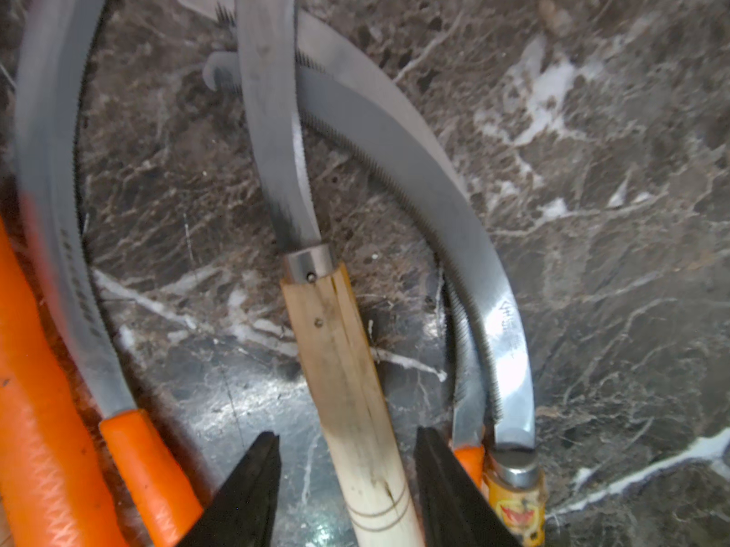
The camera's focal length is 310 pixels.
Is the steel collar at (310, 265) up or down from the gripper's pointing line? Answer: up
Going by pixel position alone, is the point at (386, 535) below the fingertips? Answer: yes
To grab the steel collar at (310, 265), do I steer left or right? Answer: left
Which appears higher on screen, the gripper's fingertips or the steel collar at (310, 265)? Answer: the steel collar at (310, 265)
